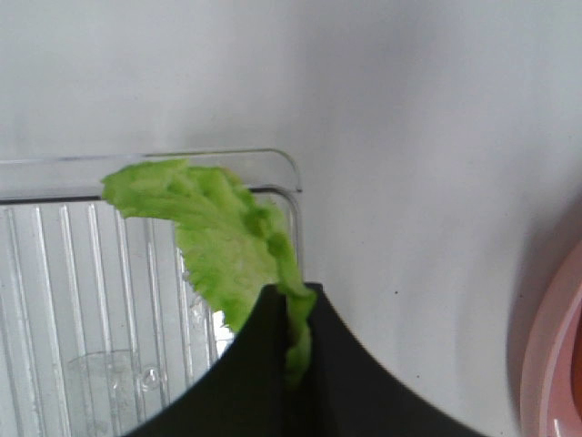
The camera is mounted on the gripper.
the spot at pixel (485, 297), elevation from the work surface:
0 inches.
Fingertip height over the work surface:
3 inches.
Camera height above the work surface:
7 inches.
